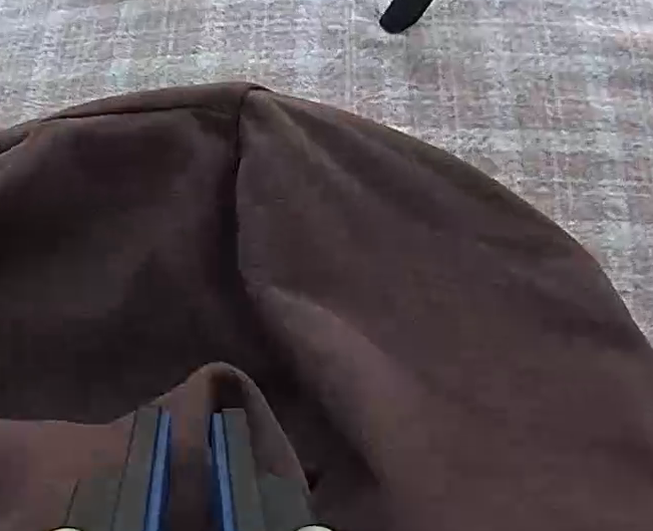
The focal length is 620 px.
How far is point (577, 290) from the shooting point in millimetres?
229

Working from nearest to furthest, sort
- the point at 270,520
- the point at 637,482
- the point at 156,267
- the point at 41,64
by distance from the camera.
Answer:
the point at 270,520 < the point at 637,482 < the point at 156,267 < the point at 41,64

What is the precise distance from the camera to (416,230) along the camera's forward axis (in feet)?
0.797

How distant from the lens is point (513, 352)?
22.2 centimetres

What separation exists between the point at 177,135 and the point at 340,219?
8.0 centimetres

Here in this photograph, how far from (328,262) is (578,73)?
0.157 metres

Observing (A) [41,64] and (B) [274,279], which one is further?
(A) [41,64]

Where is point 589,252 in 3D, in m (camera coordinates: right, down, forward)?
(0.110, -0.005, 0.241)

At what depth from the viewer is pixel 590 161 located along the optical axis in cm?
25.5

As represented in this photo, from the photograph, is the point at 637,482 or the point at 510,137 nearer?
the point at 637,482

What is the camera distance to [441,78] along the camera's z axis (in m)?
0.279

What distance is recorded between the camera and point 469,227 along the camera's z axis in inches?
9.52

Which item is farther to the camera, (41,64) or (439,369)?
(41,64)

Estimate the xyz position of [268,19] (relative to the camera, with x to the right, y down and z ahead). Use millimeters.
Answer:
(-26, -129, 305)

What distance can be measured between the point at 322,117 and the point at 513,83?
9.5 centimetres

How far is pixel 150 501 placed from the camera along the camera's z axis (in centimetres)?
9.5

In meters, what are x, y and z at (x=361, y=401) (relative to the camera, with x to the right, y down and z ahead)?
(0.013, 0.046, 0.208)

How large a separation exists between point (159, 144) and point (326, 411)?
132mm

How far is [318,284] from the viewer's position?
23.1 cm

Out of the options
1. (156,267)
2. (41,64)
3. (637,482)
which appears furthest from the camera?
(41,64)

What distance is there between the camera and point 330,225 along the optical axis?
0.793 feet

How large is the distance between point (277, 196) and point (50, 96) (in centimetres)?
16.1

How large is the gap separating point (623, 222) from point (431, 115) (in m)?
0.098
